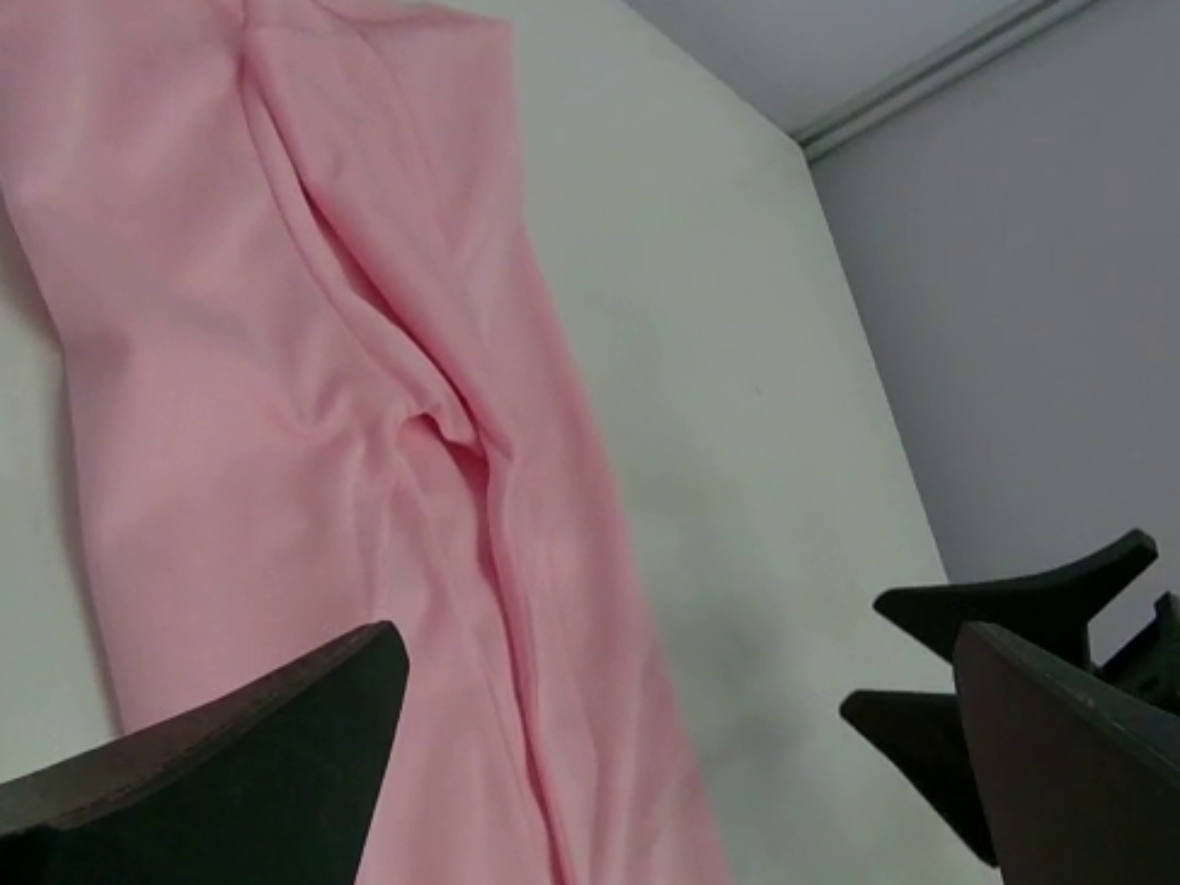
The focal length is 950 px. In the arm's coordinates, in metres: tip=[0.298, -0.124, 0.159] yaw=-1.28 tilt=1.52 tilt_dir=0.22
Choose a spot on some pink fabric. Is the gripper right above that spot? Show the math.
Pink fabric: at (258, 163)
Going straight down, the gripper lands at: (196, 807)
Gap right in the image: about -0.040 m, ignoring height (the point only appears right of the landing spot because of the viewpoint)
Gap up in the image: about 0.197 m
Image right, in the arm's axes = (cos(yaw), sin(yaw)) = (cos(-1.28), sin(-1.28)) = (0.287, -0.958)
Image up, in the arm's axes = (-sin(yaw), cos(yaw)) = (0.958, 0.287)
Move = gap right * image right + gap up * image up = -0.040 * (0.287, -0.958) + 0.197 * (0.958, 0.287) = (0.177, 0.095) m
Target = tip + move = (0.298, -0.124) + (0.177, 0.095) = (0.475, -0.029) m
Distance to move = sqrt(0.177^2 + 0.095^2) = 0.201 m
Lined up (within 0.02 m)? 0.201 >= 0.02, so no
